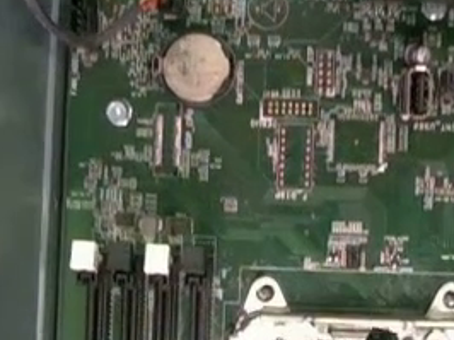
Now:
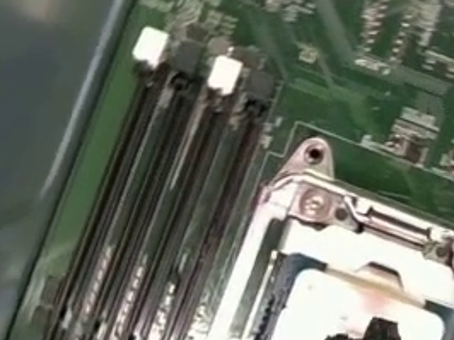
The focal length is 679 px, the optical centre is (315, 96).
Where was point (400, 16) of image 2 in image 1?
[301, 142]
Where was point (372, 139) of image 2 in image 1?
[313, 260]
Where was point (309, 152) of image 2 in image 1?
[261, 291]
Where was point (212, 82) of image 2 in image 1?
[149, 270]
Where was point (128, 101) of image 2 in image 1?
[84, 307]
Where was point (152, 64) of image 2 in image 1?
[91, 269]
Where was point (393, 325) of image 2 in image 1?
out of view
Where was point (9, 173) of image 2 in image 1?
out of view
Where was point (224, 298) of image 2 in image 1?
out of view
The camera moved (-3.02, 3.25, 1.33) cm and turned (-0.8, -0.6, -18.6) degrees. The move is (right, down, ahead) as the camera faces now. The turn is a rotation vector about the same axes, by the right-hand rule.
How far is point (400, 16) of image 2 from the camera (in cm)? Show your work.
Same point in image 1: (301, 142)
Lens distortion: small
With the camera's turn undone = (301, 142) rotated by (0.8, 0.6, 18.6) degrees = (296, 127)
Shift in y = 127 - 16 = 111 px
Pixels from centre = 127 - 96 = 31 px
Depth = (focal length * move down - pixels from centre * move ahead) / shift = (679 * 3.25 - 31 * 1.33) / 111 = (2206.75 - 41.23) / 111 = 2165.52 / 111 = 19.5 cm
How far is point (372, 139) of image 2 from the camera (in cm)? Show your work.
Same point in image 1: (313, 260)
Lens distortion: small
With the camera's turn undone = (313, 260) rotated by (0.8, 0.6, 18.6) degrees = (269, 242)
Shift in x = 269 - 372 = -103 px
Pixels from centre = 269 - 315 = -46 px
Depth = (focal length * move right - pixels from centre * move ahead) / shift = (679 * (-3.02) - (-46) * 1.33) / (-103) = (-2050.58 - (-61.18)) / (-103) = -1989.4 / (-103) = 19.3 cm
